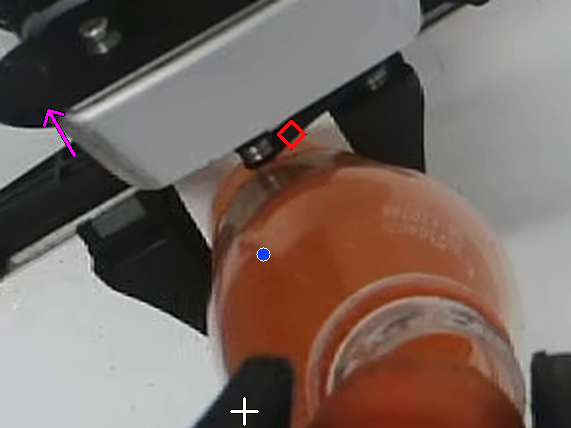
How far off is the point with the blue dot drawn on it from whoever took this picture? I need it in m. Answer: 0.165 metres
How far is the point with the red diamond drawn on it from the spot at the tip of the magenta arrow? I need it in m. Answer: 0.078 metres
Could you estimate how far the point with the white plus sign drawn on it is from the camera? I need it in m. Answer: 0.102 metres
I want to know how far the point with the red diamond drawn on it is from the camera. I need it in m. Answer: 0.233 metres
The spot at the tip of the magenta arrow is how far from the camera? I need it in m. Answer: 0.166 metres
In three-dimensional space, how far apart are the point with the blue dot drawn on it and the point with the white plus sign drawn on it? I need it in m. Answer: 0.064 metres
